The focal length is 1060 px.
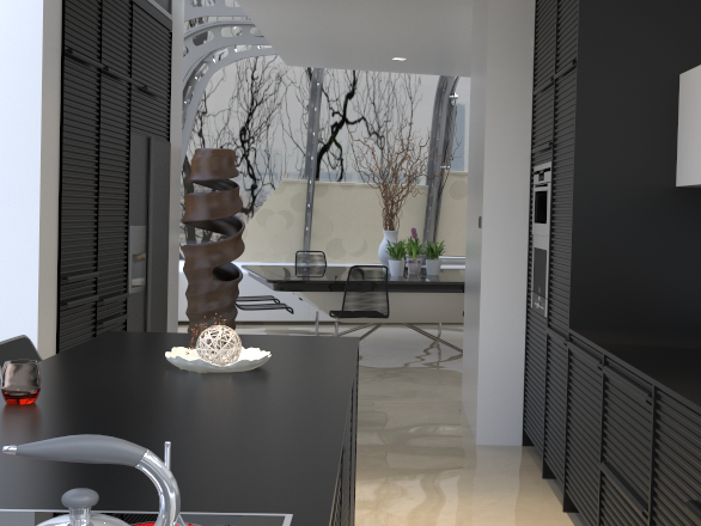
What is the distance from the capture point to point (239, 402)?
280cm

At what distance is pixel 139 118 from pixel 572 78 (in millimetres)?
2781

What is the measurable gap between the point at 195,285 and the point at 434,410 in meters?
2.12

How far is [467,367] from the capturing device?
7.27 meters

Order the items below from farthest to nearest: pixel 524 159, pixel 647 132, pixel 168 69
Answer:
pixel 168 69 > pixel 524 159 > pixel 647 132

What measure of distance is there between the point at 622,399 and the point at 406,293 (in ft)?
19.9

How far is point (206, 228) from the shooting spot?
8.53m

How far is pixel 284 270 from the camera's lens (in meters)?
10.8

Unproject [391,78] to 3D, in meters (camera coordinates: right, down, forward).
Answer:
(0.49, -2.21, 12.63)

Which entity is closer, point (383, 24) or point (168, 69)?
point (168, 69)

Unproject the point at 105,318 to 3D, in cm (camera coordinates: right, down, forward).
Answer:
(-133, 30, 589)

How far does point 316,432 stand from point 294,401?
15.8 inches

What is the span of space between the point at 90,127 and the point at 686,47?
297 centimetres

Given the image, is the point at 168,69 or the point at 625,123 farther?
the point at 168,69

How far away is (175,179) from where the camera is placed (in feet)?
24.7

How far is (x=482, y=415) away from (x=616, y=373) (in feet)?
8.23

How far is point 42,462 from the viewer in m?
2.12

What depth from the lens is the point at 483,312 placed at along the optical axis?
20.5ft

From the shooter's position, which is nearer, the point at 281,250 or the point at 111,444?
the point at 111,444

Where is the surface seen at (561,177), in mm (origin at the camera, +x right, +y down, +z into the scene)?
(1036, -419, 5146)

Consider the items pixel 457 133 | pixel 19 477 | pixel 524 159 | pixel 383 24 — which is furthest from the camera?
pixel 457 133

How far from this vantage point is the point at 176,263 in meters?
7.64

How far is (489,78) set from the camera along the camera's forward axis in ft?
20.3
